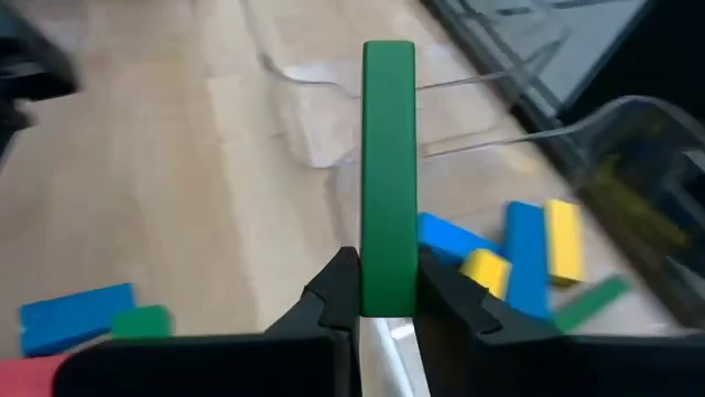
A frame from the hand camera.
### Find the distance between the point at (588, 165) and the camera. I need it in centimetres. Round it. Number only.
34

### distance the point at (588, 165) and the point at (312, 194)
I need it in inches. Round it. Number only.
10

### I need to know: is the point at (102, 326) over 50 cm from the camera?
no

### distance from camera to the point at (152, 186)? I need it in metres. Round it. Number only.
0.30

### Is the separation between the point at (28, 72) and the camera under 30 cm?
yes

